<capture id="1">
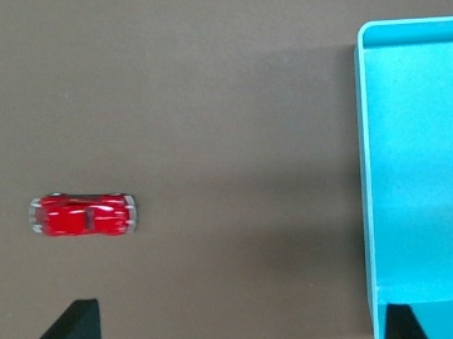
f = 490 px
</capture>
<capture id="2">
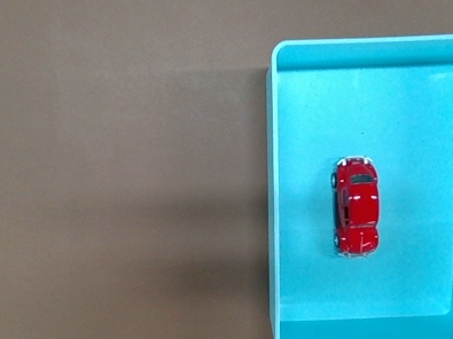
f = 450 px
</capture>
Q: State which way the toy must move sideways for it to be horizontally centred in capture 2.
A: Left
